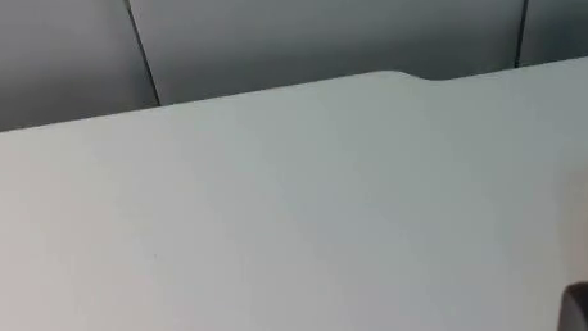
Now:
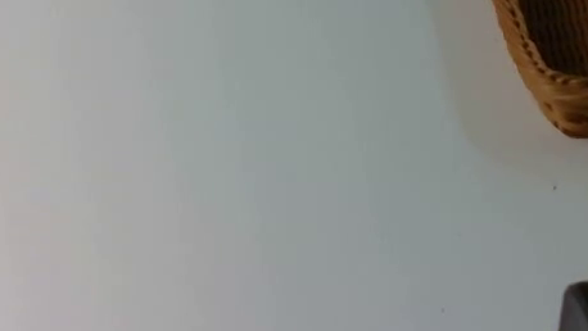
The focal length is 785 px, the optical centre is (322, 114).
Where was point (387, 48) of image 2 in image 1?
out of view
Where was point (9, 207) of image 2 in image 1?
out of view
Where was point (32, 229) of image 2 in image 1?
out of view
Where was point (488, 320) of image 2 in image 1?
out of view
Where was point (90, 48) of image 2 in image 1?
[248, 277]
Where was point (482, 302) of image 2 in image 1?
out of view
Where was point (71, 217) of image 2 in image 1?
out of view
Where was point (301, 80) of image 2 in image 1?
out of view
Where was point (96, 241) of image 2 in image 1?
out of view
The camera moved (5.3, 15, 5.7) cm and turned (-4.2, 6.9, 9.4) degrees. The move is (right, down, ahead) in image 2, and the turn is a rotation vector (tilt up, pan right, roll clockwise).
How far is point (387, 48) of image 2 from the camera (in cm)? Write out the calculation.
Same point in image 1: out of view, so can't triangulate
Depth ≈ 56.5 cm
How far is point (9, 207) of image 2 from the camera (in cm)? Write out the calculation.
Same point in image 1: out of view, so can't triangulate
Depth ≈ 50.1 cm
